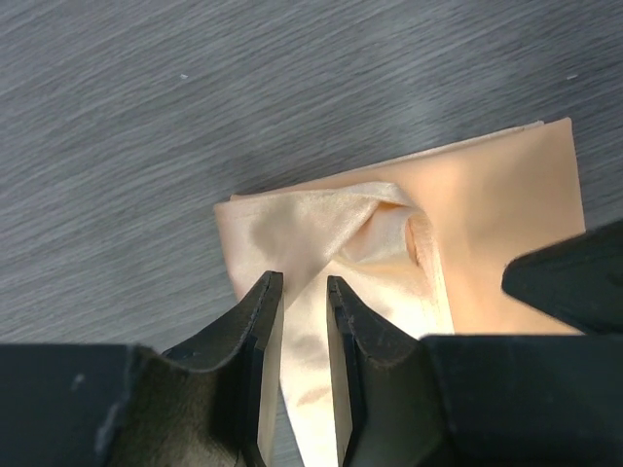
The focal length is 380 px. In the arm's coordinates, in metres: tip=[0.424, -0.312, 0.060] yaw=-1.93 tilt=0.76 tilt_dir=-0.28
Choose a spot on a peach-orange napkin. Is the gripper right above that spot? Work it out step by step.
Peach-orange napkin: pixel (422, 229)
Going straight down, the gripper lands at: (307, 273)
Error right in the picture ~ 0.051 m
Error up in the picture ~ 0.018 m
Picture right, in the arm's axes = (cos(yaw), sin(yaw)) = (cos(-1.93), sin(-1.93)) = (-0.352, -0.936)
Picture up, in the arm's axes = (-sin(yaw), cos(yaw)) = (0.936, -0.352)
Move = error right * picture right + error up * picture up = 0.051 * (-0.352, -0.936) + 0.018 * (0.936, -0.352) = (-0.001, -0.054) m
Goal = tip + move = (0.424, -0.312) + (-0.001, -0.054) = (0.423, -0.366) m
Length of the move = sqrt((-0.001)**2 + (-0.054)**2) = 0.054 m
Lined up (within 0.02 m)? 0.054 >= 0.02, so no
